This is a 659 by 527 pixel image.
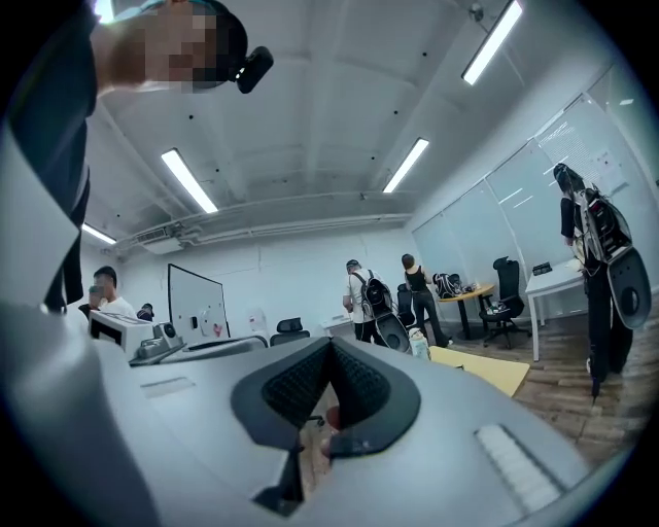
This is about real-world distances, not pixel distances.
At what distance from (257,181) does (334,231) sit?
1.995 meters

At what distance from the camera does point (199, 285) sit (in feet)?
4.692

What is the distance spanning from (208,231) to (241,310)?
6.784 feet

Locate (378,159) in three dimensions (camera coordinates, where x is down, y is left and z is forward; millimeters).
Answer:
(-2129, -980, 2821)

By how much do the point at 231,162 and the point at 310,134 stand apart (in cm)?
141.5

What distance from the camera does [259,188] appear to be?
9.808 ft

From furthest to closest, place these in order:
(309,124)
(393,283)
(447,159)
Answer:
(393,283) > (447,159) > (309,124)

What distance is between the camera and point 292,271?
10.596ft

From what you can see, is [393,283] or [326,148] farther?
[393,283]

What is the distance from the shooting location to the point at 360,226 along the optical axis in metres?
3.816

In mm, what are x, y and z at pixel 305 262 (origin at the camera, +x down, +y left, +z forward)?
(32, 557, 3325)

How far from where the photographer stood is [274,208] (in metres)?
3.489

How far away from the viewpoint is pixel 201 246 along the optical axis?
3.053 metres

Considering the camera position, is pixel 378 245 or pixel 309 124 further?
pixel 378 245

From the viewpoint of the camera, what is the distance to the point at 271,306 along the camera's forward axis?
9.623 ft

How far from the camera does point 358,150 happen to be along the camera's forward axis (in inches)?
102.57

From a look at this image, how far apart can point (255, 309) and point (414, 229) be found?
4.082 meters
